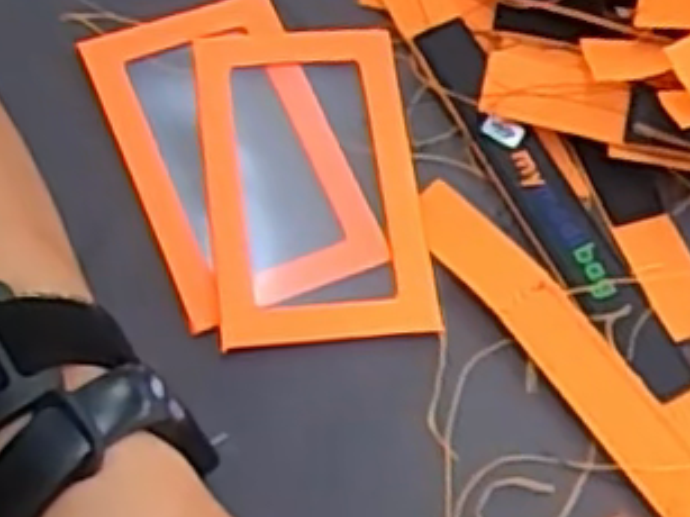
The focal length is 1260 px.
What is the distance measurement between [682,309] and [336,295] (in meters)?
0.10

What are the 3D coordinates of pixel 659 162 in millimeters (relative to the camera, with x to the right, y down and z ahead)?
(96, -29, 384)

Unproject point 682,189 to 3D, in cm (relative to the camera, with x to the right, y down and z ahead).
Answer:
(10.5, -2.1, 39.2)

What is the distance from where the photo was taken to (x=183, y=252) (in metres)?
0.37

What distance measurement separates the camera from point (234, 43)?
396 millimetres

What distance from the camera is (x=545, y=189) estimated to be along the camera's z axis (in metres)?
0.39

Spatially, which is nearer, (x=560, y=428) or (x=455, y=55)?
(x=560, y=428)

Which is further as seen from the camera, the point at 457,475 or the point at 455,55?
the point at 455,55

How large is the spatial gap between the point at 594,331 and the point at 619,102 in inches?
2.79

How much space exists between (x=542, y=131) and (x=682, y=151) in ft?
0.14

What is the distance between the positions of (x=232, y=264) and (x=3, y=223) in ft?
0.26

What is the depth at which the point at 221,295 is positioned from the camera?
36.2cm

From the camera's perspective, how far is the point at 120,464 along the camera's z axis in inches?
10.49

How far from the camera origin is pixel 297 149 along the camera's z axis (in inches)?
15.35

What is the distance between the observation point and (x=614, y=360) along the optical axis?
36.3cm

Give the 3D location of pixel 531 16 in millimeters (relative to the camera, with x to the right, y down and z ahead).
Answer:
(60, -77, 402)

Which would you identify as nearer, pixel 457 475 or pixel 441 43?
pixel 457 475

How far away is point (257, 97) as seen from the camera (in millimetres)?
394

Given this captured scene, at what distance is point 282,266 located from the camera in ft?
1.20

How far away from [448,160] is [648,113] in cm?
6.2

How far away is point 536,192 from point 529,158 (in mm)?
11
